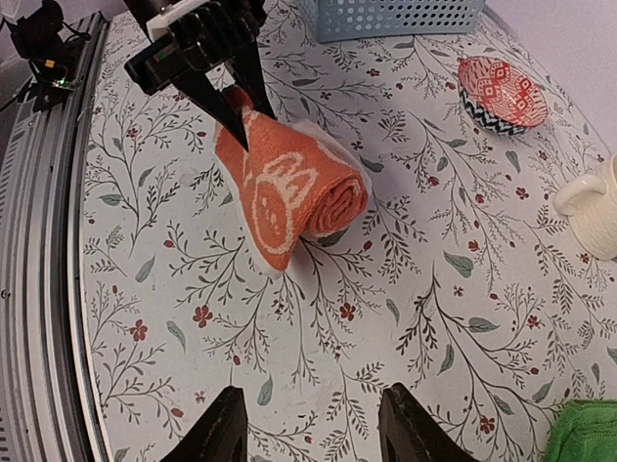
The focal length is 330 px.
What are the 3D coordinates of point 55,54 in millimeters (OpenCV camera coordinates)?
(-409, -285, 376)

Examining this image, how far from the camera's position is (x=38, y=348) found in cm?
24.8

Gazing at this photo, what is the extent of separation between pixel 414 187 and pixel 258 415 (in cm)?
25.3

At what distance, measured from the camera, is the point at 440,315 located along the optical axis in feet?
0.873

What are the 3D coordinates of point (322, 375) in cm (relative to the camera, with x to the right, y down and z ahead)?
(1.1, 11.5, 24.8)

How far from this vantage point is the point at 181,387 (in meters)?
0.243

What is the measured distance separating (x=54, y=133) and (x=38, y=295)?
0.787 feet

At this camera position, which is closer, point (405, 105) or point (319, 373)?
point (319, 373)

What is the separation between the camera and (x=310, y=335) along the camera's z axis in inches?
10.32

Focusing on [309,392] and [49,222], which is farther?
[49,222]

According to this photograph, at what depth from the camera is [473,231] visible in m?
0.299

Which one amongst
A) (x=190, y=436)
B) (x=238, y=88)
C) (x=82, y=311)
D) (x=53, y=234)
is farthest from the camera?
(x=53, y=234)

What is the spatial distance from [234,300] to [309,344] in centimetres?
7.3

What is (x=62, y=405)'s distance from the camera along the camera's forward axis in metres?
0.227

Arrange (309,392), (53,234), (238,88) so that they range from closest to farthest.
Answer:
1. (238,88)
2. (309,392)
3. (53,234)

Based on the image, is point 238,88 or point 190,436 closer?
point 190,436

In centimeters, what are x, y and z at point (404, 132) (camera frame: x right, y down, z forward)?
(10.6, -11.0, 34.9)

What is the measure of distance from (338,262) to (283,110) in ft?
0.618

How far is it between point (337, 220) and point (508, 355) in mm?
203

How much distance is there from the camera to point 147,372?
24.7 centimetres

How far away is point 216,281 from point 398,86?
31.4 centimetres

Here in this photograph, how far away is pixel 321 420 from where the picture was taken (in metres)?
0.233

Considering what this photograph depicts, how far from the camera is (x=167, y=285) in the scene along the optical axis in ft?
0.917
